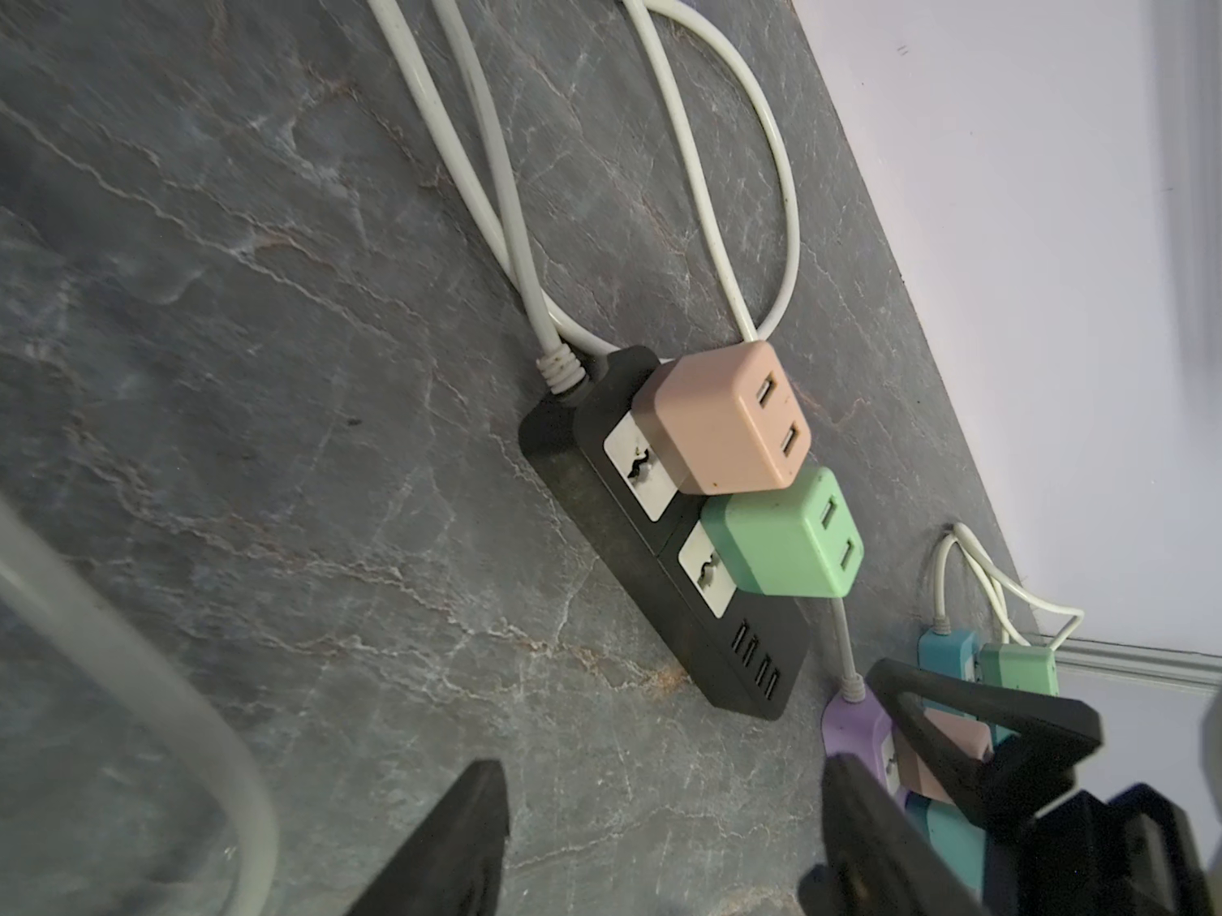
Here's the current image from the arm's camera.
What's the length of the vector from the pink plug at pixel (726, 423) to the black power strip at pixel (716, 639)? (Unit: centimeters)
8.9 cm
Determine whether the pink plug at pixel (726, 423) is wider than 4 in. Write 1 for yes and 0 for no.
0
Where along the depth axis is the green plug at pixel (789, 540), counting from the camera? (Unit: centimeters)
18.6 cm
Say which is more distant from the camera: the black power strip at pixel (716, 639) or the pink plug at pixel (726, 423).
the black power strip
